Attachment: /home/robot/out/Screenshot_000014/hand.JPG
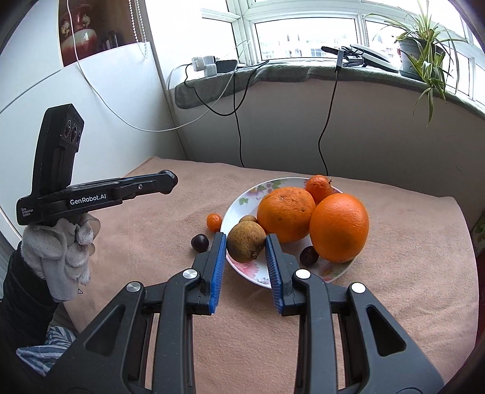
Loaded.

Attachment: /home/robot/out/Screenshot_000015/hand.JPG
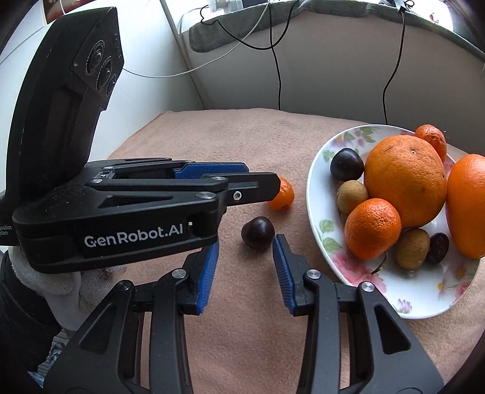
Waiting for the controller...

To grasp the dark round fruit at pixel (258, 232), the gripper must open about 1.0 inches.
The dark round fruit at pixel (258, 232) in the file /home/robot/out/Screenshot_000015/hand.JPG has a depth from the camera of 5.2 inches.
